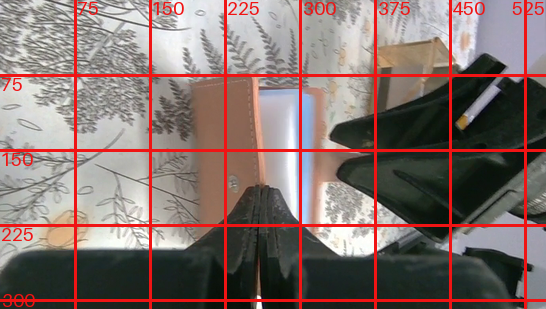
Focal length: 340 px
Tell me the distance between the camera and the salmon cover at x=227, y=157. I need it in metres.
~0.171 meters

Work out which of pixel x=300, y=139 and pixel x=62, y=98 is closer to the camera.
pixel x=62, y=98

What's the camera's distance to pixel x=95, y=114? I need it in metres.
~0.163 meters

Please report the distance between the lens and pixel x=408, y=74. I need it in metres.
~0.359 meters

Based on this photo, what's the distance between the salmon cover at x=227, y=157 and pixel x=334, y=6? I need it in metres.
~0.212 meters

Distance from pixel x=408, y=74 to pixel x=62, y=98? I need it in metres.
~0.321 meters

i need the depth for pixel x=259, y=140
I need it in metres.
~0.146 meters

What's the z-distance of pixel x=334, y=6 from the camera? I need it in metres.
~0.311 meters

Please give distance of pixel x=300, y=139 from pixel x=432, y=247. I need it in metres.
~0.468 meters

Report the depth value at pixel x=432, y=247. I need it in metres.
~0.567 meters

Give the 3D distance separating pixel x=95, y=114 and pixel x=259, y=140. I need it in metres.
~0.084 meters

